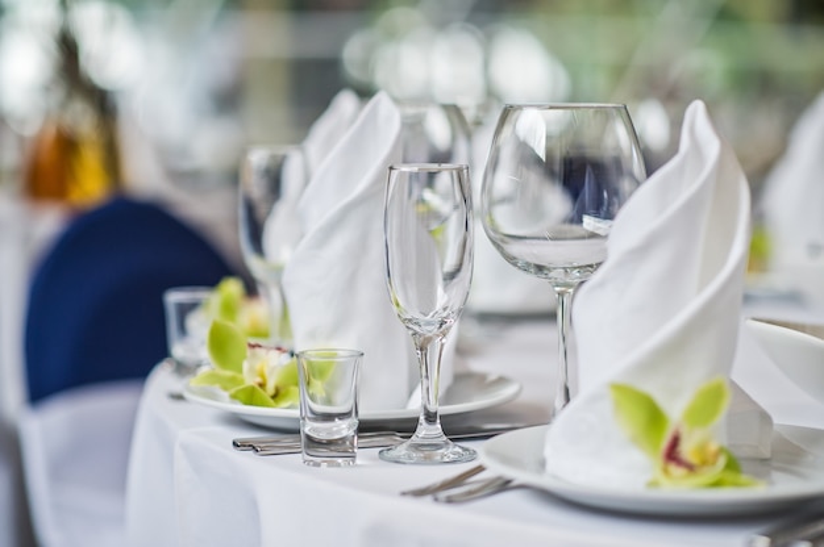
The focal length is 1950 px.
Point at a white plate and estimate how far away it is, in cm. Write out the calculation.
Location: (452, 403)
Edge pixels: (188, 400), (520, 389)
Span in pixels = √((520 − 188)² + (400 − 389)²) = 332 px
True span ≈ 25.8 cm
Distance from the camera = focal length × true span ÷ span in pixels = 1950 × 25.8 ÷ 332 = 151.5 cm
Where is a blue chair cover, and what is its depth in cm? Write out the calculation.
Location: (111, 295)
Edge pixels: (29, 397), (177, 221)
Span in pixels = √((177 − 29)² + (397 − 221)²) = 230 px
True span ≈ 30.9 cm
Distance from the camera = focal length × true span ÷ span in pixels = 1950 × 30.9 ÷ 230 = 262.0 cm
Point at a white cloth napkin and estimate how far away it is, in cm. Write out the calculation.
Location: (658, 304)
Edge pixels: (587, 483), (721, 141)
Span in pixels = √((721 − 587)² + (483 − 141)²) = 367 px
True span ≈ 23.5 cm
Distance from the camera = focal length × true span ÷ span in pixels = 1950 × 23.5 ÷ 367 = 124.9 cm
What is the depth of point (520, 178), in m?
1.36
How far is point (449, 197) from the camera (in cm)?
133.2
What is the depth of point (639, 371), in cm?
121.9
